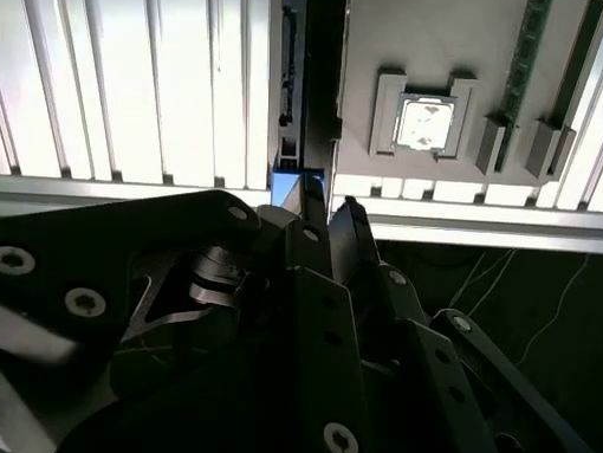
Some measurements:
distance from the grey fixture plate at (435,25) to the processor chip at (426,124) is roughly 60mm
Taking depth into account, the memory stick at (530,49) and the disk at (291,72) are 185mm apart.
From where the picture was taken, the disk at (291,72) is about 170mm away.
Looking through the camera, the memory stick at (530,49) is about 282mm away.
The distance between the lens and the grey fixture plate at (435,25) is 296mm.
